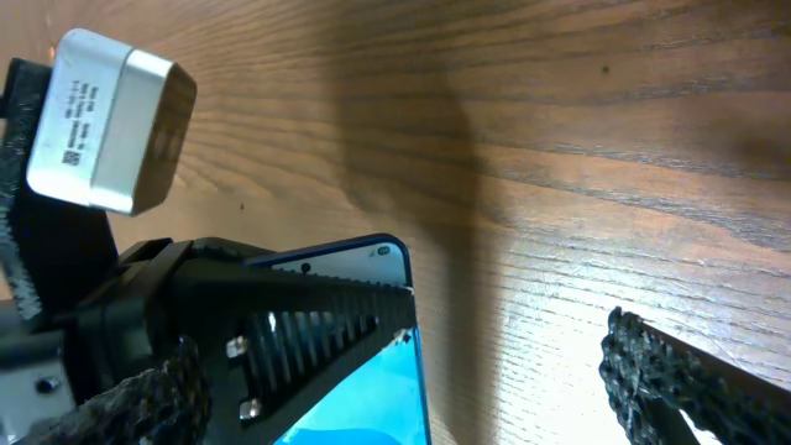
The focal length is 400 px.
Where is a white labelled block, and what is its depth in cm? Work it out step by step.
Location: (113, 124)
Opposite edges: (92, 206), (133, 48)
Apparent size = √((133 - 92)² + (206 - 48)²) = 163 px
True size ≈ 4.2 cm
Distance = focal length × true size / apparent size = 400 × 4.2 / 163 = 10.3 cm
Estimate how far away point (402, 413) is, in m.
0.157
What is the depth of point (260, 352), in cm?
12.5
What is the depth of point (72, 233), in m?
0.118
